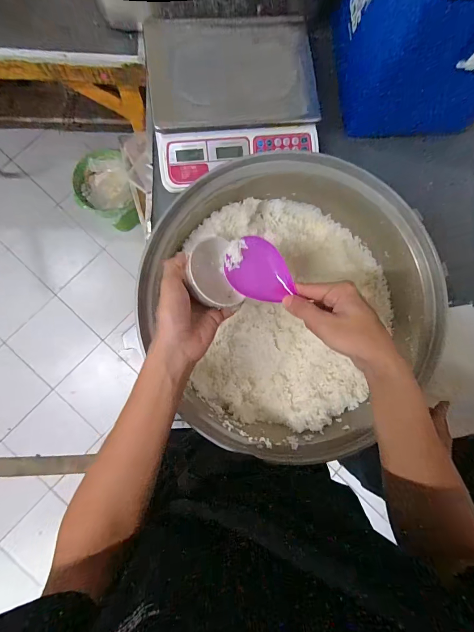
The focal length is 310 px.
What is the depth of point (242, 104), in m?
0.56
